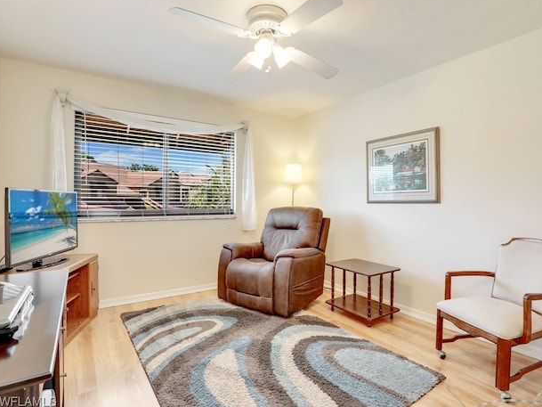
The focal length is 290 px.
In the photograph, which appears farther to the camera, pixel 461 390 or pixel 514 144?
pixel 514 144

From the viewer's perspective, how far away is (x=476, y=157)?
241cm

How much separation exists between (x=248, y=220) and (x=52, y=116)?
2.31 metres

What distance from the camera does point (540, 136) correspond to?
2.09 metres

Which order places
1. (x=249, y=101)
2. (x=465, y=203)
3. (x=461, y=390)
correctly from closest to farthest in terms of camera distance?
1. (x=461, y=390)
2. (x=465, y=203)
3. (x=249, y=101)

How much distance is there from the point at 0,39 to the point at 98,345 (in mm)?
2488

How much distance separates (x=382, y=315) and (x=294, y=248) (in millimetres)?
1033

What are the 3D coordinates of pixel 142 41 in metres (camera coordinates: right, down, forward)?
(-1.00, -1.27, 2.28)

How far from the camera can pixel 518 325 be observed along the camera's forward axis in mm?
1705

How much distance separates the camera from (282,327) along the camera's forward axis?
2.54 metres

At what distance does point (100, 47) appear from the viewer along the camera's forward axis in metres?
2.38

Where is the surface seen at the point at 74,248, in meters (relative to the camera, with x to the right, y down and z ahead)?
(-1.77, 0.40, 2.64)

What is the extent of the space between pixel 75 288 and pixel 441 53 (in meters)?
3.73

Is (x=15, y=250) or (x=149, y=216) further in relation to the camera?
(x=149, y=216)

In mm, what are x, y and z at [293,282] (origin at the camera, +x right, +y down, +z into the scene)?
(208, 738, 2726)

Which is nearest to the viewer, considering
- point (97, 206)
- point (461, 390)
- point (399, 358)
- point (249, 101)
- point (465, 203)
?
point (461, 390)

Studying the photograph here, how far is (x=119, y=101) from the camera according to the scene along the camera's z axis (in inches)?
122

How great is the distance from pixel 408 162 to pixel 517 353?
5.73 ft

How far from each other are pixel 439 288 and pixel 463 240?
50 cm

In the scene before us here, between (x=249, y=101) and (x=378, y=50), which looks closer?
(x=378, y=50)

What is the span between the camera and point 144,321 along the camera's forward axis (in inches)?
104

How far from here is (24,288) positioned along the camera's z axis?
1034mm

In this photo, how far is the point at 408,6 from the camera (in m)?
1.84
